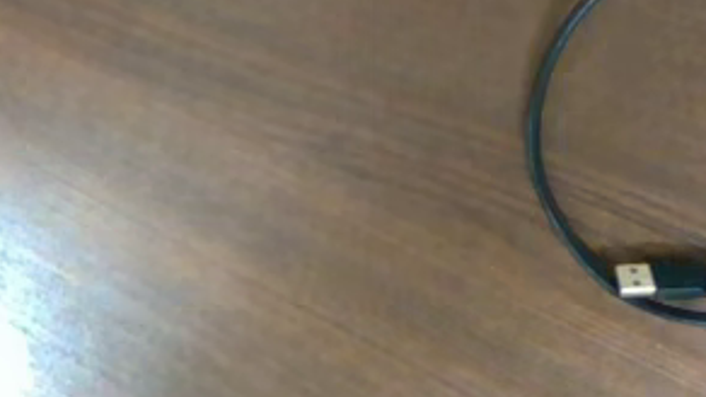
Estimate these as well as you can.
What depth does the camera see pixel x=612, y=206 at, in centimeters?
31.2
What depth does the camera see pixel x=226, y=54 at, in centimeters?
35.0
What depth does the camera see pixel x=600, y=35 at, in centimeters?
31.1
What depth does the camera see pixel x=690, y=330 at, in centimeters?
30.7
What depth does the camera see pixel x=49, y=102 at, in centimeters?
37.3
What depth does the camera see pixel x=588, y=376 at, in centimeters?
31.7
